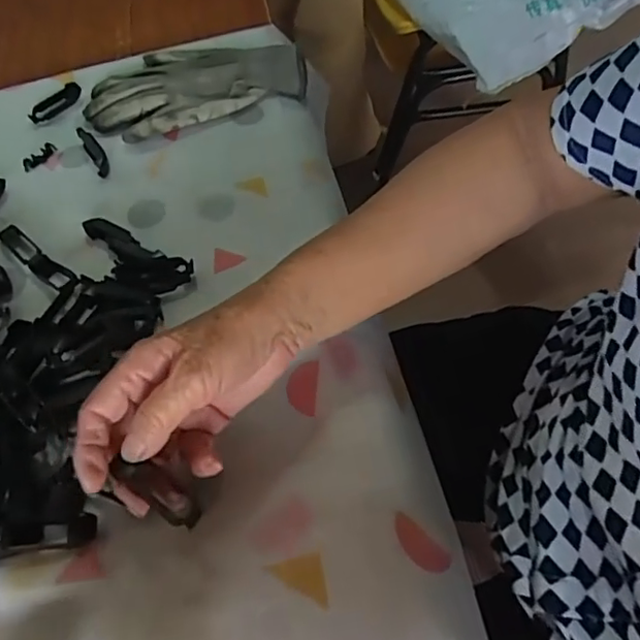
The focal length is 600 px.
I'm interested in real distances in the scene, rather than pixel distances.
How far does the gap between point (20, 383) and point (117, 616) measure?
0.15 m

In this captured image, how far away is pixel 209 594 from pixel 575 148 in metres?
0.32

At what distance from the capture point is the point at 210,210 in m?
0.48

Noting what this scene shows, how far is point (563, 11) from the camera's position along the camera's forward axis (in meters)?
0.79

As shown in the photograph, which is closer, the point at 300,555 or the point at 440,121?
the point at 300,555

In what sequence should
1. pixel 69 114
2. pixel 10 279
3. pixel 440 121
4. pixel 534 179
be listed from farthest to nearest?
pixel 440 121 → pixel 69 114 → pixel 10 279 → pixel 534 179

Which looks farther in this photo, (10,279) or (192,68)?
(192,68)

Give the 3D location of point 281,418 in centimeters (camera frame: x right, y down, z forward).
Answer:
(-2.7, 6.0, 39.4)

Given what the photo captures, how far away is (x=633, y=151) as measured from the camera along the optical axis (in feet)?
1.06

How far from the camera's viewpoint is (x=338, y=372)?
0.41m

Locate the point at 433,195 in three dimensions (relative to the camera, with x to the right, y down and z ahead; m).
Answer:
(0.070, -0.081, 0.379)

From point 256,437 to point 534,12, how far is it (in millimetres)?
712

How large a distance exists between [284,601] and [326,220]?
0.28 metres

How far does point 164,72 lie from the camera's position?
1.768 feet

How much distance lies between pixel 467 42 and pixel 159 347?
2.263 feet

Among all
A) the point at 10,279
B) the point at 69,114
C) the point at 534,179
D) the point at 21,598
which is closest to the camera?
the point at 21,598

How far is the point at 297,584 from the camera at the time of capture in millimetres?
350

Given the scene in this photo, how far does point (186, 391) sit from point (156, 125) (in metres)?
0.29

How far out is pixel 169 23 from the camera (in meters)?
0.70

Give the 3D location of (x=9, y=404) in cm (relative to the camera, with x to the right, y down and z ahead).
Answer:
(-20.3, 5.3, 38.2)

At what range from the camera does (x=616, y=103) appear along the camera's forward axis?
313 millimetres

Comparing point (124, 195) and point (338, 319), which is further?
point (124, 195)

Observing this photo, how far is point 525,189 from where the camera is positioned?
389mm
